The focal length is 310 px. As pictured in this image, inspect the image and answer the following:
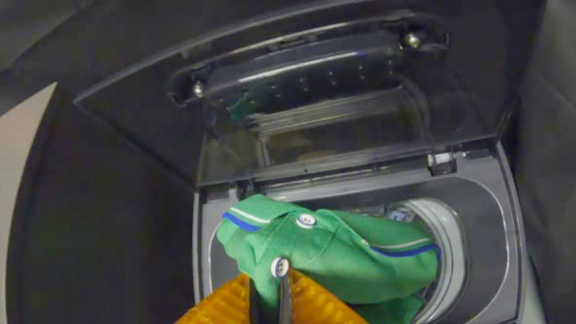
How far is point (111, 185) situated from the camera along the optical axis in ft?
0.962

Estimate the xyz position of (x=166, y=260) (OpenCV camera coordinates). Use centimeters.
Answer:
(-15.0, 14.4, 35.4)

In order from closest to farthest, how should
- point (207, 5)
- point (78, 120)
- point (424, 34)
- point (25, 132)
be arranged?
1. point (424, 34)
2. point (25, 132)
3. point (78, 120)
4. point (207, 5)

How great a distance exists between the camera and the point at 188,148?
320mm

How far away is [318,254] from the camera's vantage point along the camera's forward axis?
14.4 centimetres

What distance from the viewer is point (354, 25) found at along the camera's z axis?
177 mm

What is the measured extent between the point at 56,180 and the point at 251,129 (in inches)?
7.48

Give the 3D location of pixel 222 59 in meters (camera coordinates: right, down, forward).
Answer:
(-0.045, -0.082, 0.202)

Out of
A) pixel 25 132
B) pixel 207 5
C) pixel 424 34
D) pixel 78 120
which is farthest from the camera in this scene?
pixel 207 5

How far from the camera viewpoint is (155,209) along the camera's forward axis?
0.357m

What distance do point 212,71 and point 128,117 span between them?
0.353 ft

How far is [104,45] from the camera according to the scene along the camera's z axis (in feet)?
1.788

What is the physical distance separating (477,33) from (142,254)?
40.4cm

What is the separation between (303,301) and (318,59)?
16.4 cm

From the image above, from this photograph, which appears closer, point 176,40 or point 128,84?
point 128,84

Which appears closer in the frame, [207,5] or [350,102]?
[350,102]

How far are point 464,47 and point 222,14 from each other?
50.7 cm

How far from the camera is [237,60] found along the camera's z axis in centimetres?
20.4

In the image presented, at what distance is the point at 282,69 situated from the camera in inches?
7.93

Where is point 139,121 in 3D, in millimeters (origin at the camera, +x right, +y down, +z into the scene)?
(-138, -43, 267)

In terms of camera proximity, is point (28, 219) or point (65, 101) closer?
point (28, 219)

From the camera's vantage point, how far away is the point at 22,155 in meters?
0.195

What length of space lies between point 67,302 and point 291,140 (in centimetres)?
27.9
